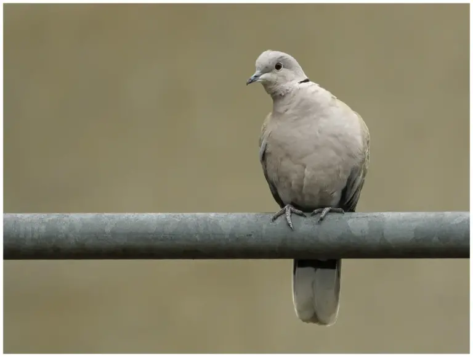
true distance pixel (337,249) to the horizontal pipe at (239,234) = 0.103 m
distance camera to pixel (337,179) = 1.251 m
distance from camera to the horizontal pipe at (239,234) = 1.038 m
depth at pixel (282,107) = 1.247 m
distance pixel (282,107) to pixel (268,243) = 0.252 m
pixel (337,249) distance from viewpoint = 1.041 m
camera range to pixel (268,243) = 1.050 m
